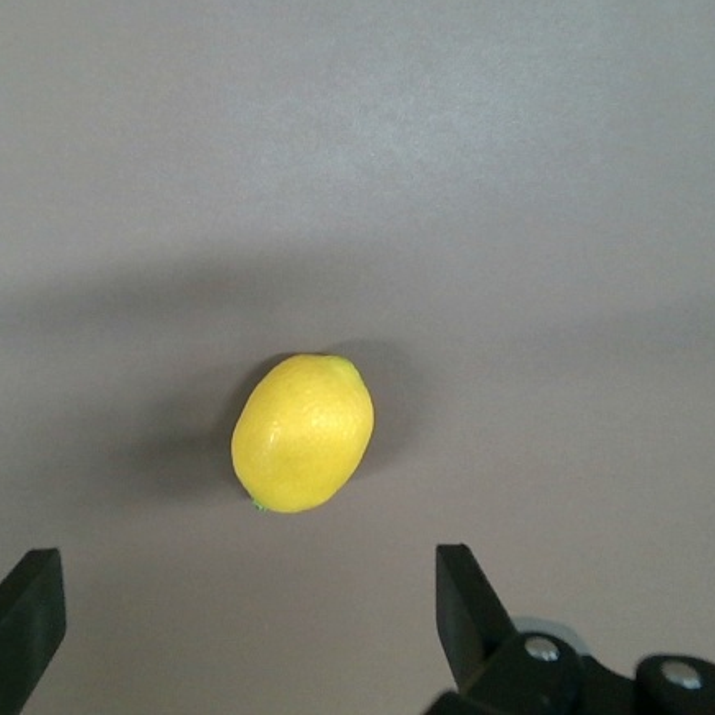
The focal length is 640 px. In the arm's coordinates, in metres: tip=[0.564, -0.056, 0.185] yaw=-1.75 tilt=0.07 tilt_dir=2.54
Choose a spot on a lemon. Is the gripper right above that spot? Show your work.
Lemon: pixel (300, 437)
Where the gripper would land: (275, 394)
Gap right in the picture ≈ 0.011 m
Gap up in the picture ≈ -0.018 m
Picture right, in the arm's axes = (cos(yaw), sin(yaw)) = (cos(-1.75), sin(-1.75)) = (-0.178, -0.984)
Picture up, in the arm's axes = (-sin(yaw), cos(yaw)) = (0.984, -0.178)
Move = gap right × picture right + gap up × picture up = 0.011 × (-0.178, -0.984) + (-0.018) × (0.984, -0.178) = (-0.020, -0.008) m
Goal = tip + move = (0.564, -0.056) + (-0.020, -0.008) = (0.544, -0.064) m
Length of the move = √((-0.020)² + (-0.008)²) = 0.022 m
Lined up (within 0.02 m)? 0.022 ≥ 0.02, so no
